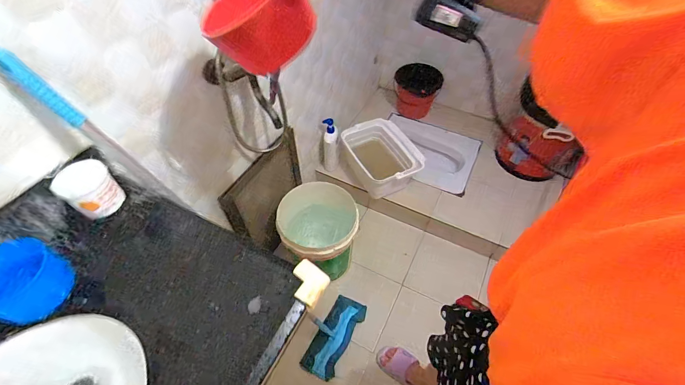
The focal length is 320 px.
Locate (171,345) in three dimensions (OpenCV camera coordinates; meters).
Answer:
(-0.248, 0.222, 0.467)

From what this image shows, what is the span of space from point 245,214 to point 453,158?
108.3 centimetres

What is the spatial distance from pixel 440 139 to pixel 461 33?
1435 millimetres

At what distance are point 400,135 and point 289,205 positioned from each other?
711mm

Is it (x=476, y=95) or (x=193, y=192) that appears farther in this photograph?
(x=476, y=95)

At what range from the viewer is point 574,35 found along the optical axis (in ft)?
0.843

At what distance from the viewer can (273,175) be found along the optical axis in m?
1.215

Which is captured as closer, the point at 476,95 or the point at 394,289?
the point at 394,289

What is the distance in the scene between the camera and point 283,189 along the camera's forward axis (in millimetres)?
1239

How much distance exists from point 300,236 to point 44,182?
2.626 ft

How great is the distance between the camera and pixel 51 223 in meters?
0.526

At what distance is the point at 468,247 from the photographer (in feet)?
4.742

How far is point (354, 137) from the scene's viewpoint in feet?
5.092

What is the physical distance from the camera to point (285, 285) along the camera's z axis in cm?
50.4

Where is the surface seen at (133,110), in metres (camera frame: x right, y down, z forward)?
(-0.450, -0.176, 0.695)

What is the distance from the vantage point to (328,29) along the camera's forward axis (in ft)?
4.314

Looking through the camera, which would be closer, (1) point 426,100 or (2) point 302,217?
(2) point 302,217

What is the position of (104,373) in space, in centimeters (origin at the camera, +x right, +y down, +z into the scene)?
(-41.7, 31.8, 56.5)

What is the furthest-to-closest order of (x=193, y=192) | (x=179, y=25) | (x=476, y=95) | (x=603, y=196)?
(x=476, y=95) > (x=193, y=192) > (x=179, y=25) > (x=603, y=196)

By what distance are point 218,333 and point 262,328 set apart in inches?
2.58

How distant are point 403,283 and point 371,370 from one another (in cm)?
36.9

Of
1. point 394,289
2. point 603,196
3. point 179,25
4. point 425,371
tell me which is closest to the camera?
point 603,196

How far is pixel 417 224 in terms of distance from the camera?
60.10 inches
